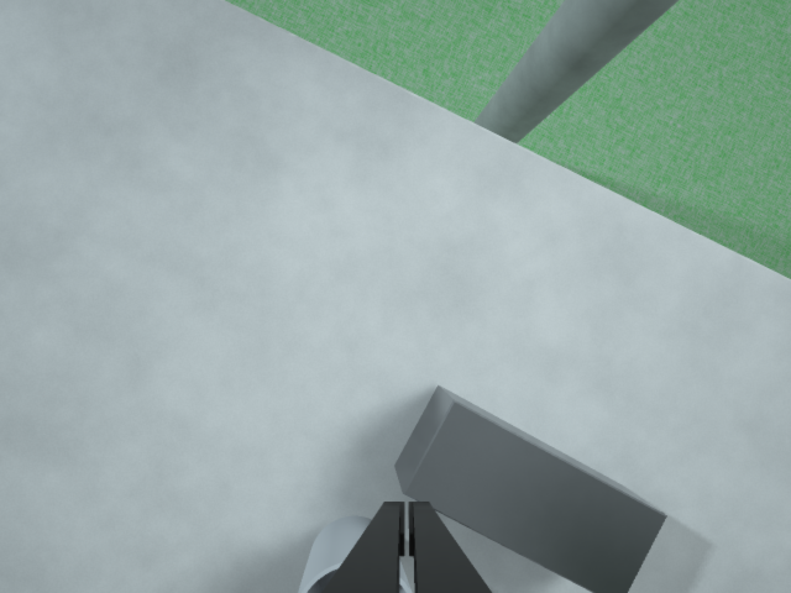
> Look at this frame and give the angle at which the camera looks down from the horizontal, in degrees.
approximately 85°
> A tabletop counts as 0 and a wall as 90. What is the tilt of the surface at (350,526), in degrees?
approximately 85°
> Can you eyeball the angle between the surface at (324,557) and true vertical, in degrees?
approximately 4°
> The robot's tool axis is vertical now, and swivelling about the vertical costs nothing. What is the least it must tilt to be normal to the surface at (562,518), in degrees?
approximately 0°
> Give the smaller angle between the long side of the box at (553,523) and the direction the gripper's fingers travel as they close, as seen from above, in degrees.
approximately 29°
